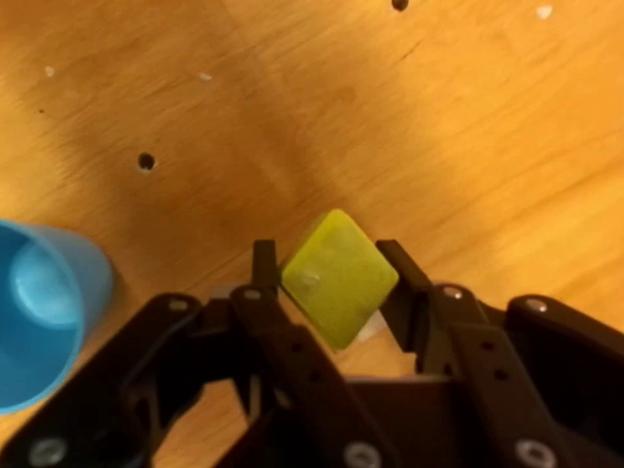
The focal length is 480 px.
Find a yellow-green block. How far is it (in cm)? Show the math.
Pixel: (340, 278)
Edges: (305, 240), (370, 315)
Apparent span = √((370 − 305)² + (315 − 240)²) = 99 px
True span ≈ 3.1 cm
Depth = focal length × true span / apparent span = 480 × 3.1 / 99 = 15.0 cm
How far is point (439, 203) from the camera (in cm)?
25.6
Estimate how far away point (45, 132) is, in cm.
25.6
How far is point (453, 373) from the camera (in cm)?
9.6
